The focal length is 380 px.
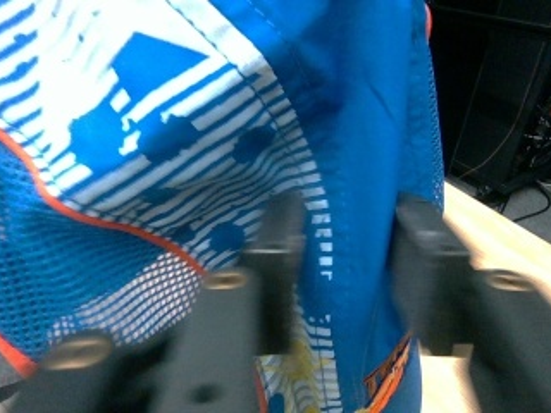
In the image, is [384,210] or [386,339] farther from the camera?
[386,339]

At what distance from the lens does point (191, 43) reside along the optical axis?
9.6 cm

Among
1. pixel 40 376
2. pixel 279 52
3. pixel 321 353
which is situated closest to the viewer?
pixel 40 376

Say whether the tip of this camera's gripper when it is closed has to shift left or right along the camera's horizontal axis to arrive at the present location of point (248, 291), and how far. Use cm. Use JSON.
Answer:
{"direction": "left", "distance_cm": 2.3}

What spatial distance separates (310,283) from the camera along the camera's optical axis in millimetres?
96

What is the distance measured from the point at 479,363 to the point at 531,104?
159.5 centimetres

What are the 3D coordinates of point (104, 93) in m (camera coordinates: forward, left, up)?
(0.101, 0.044, 0.029)

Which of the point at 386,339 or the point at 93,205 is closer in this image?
the point at 93,205

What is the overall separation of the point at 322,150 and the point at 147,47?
5.2cm

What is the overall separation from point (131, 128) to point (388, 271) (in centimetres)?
7.8

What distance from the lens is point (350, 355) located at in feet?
0.349

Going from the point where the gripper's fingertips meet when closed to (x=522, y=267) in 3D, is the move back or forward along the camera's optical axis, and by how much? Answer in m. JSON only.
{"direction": "forward", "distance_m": 0.342}

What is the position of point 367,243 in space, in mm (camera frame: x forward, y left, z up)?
(94, -24, -9)

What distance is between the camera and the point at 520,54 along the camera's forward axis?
1.251m

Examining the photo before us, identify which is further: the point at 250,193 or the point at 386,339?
the point at 386,339

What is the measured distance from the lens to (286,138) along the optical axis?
0.292ft

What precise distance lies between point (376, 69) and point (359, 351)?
0.256 ft

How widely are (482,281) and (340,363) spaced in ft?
0.172

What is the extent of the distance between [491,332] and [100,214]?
0.270ft

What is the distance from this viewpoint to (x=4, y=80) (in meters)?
0.090

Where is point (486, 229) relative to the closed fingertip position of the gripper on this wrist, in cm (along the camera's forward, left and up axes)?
(40.7, -28.9, -2.8)

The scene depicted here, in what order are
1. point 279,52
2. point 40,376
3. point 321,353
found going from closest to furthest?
1. point 40,376
2. point 279,52
3. point 321,353

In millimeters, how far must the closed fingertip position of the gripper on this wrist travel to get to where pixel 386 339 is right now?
42

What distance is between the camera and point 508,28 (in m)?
1.057

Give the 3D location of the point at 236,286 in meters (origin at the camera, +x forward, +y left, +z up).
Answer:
(0.072, 0.007, -0.015)

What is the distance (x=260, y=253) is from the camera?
7.5 centimetres

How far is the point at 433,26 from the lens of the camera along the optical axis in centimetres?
142.1
